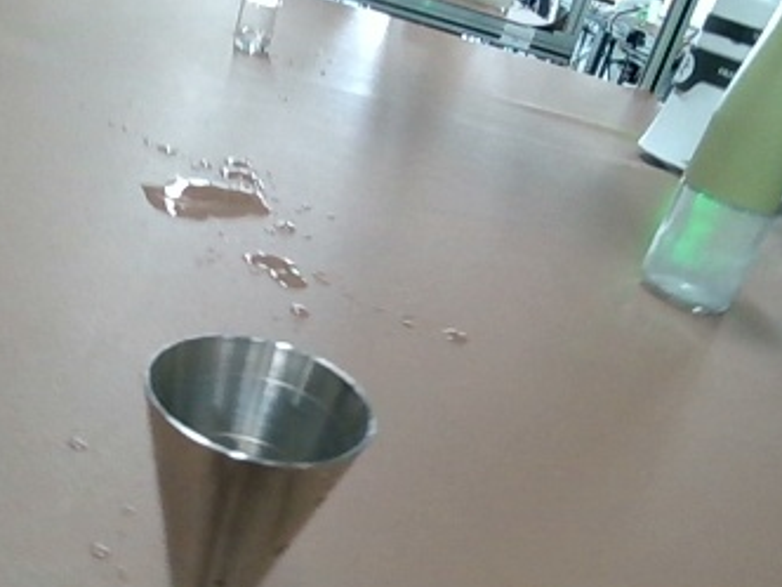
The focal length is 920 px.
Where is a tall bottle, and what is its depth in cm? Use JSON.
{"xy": [700, 255], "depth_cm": 67.7}
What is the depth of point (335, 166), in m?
0.758
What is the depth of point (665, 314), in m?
0.662
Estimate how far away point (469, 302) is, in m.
0.581
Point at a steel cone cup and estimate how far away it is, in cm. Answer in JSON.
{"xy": [262, 425], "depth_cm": 20.2}
